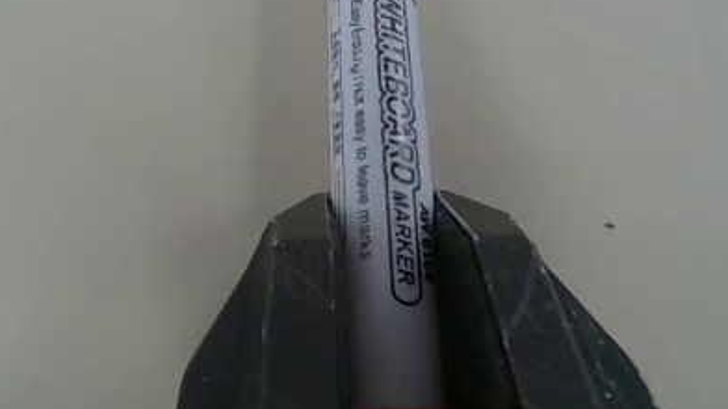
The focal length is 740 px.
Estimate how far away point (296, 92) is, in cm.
11.5
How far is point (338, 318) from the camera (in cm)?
7.0
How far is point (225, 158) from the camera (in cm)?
11.0
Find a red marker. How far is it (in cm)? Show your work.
Location: (377, 123)
Edges: (332, 126), (426, 120)
Span in pixels = sqrt((426 - 332)**2 + (126 - 120)**2) = 94 px
Real span ~ 1.3 cm
Depth = focal length * real span / span in pixels = 740 * 1.3 / 94 = 10.2 cm
